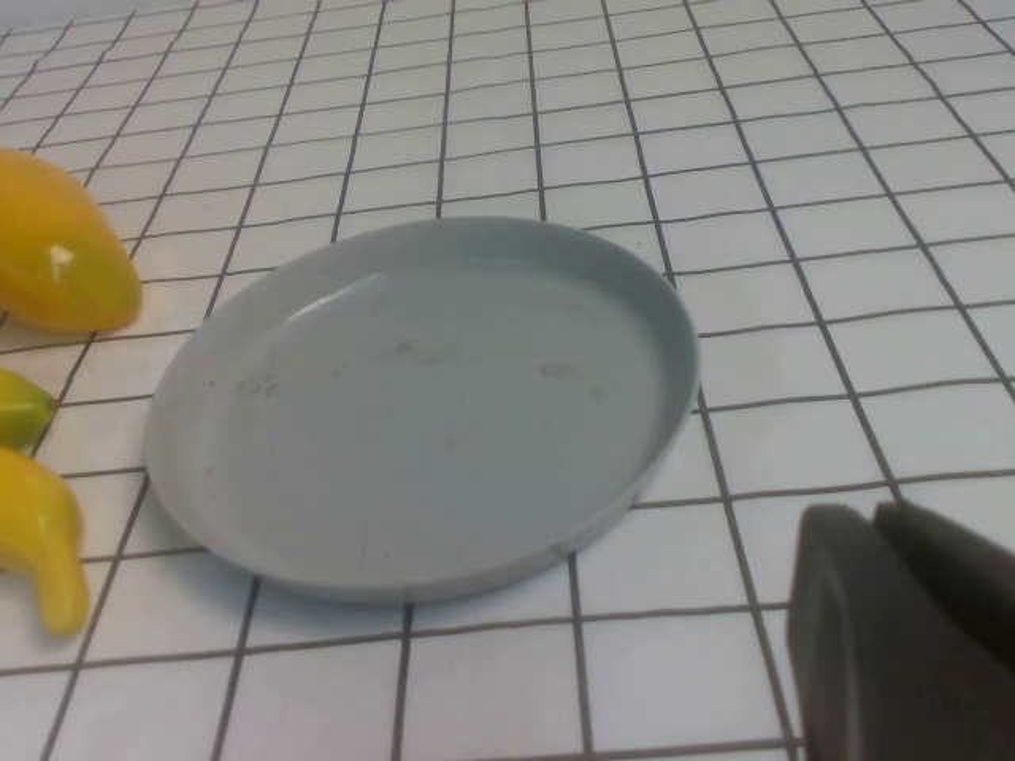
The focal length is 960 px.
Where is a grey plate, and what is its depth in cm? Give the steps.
Location: (421, 397)
Opposite edges: (151, 480), (696, 344)
Size in pixels = sqrt((696 - 151)**2 + (480 - 344)**2) = 562 px
True size ~ 19.8 cm
Depth = focal length * true size / size in pixels = 960 * 19.8 / 562 = 33.8 cm
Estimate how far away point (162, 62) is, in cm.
69.4
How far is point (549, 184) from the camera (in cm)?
49.7
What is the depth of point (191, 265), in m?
0.478
